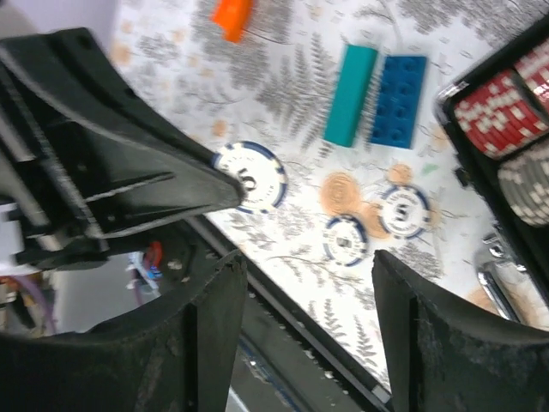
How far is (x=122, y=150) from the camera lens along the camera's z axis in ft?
0.627

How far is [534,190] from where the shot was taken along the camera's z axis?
0.171 m

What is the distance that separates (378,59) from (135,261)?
0.452 m

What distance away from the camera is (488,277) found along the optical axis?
0.227 meters

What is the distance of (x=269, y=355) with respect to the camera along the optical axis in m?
0.384

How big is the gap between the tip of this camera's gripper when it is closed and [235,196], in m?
0.056

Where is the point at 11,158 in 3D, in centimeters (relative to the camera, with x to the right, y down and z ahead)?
(-12.3, -2.2, 18.6)

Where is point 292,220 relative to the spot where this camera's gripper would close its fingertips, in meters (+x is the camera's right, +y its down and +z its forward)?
(0.003, -0.007, 0.201)

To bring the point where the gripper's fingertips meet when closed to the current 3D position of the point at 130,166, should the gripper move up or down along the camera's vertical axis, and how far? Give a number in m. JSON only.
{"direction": "up", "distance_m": 0.040}

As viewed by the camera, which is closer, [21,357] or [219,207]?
[21,357]

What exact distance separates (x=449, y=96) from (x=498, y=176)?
57mm

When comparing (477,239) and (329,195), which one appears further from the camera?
(329,195)

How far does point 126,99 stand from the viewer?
0.203 metres

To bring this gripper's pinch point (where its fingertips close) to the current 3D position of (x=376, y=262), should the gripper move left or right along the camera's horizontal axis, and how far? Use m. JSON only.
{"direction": "right", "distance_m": 0.025}

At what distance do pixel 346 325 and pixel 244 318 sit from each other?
0.133m

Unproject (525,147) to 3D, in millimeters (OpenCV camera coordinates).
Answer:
(135, -32, 186)

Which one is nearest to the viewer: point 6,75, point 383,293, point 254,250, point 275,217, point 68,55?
point 383,293

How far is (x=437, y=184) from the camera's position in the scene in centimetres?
25.1

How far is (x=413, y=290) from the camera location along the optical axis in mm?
93

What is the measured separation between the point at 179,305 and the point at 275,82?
0.300 m

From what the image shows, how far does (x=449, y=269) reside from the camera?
0.814 feet

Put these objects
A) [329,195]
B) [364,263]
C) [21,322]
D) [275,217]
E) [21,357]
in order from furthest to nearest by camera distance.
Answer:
[21,322]
[275,217]
[329,195]
[364,263]
[21,357]

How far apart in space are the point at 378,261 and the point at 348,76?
0.191 meters

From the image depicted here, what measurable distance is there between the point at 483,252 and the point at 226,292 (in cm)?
19.2

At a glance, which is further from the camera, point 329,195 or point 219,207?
point 329,195

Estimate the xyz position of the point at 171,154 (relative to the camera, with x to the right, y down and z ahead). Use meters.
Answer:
(-0.049, -0.025, 0.185)

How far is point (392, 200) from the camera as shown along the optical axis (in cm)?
27.5
